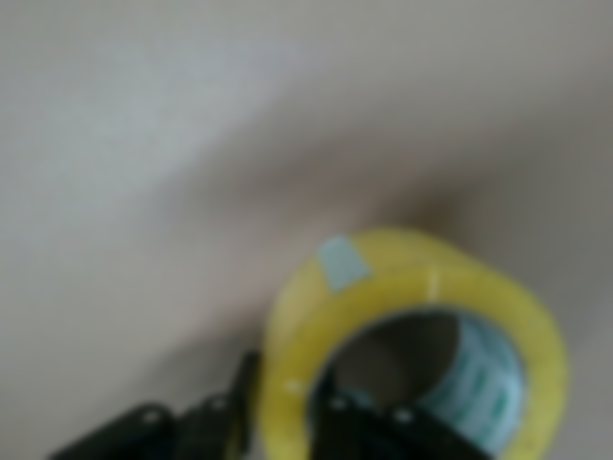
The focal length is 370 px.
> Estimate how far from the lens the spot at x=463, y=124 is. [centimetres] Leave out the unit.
15
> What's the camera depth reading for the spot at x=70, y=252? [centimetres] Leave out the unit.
15
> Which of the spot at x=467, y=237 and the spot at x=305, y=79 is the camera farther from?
spot at x=467, y=237
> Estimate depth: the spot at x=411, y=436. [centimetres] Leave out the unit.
10
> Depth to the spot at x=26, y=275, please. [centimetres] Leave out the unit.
15
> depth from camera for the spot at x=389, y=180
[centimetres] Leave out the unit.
16
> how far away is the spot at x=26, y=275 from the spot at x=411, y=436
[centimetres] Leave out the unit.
16
